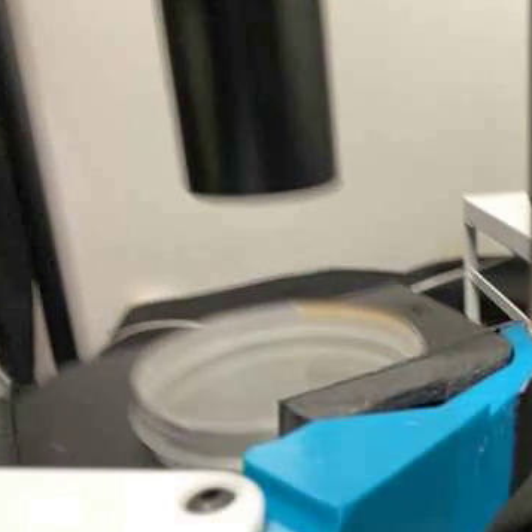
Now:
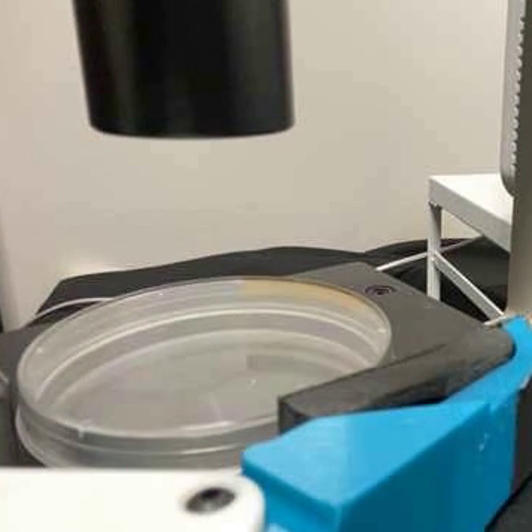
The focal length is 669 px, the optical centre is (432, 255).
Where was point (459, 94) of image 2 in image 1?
[492, 118]
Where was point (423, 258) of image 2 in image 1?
[461, 276]
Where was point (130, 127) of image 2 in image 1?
[216, 193]
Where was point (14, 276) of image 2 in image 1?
[87, 305]
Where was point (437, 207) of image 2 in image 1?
[472, 227]
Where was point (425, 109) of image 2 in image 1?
[460, 134]
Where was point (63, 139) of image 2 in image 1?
[129, 178]
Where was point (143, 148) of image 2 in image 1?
hidden
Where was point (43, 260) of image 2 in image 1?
[113, 289]
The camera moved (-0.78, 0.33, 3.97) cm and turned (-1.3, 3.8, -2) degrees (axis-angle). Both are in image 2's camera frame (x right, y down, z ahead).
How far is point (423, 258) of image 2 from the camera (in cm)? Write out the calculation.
Match in image 1: (461, 276)
Lens distortion: small
Without the rotation = (461, 276) rotated by (1.3, -3.8, 2) degrees = (416, 261)
Parallax in x = 416 − 423 = -7 px, too small to triangulate
Depth by eye ≈ 75.6 cm
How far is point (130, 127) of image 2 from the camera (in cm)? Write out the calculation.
Match in image 1: (216, 193)
Lens distortion: small
Without the rotation = (216, 193) rotated by (1.3, -3.8, 2) degrees = (168, 167)
Parallax in y = 167 − 127 = 40 px
Pixels from centre = 167 − 255 = -88 px
Depth = (focal length × move down − pixels from centre × move ahead) ÷ parallax = (669 × 0.33 − (-88) × 3.97) ÷ 40 = (220.77 − (-349.36)) ÷ 40 = 570.13 ÷ 40 = 14.3 cm
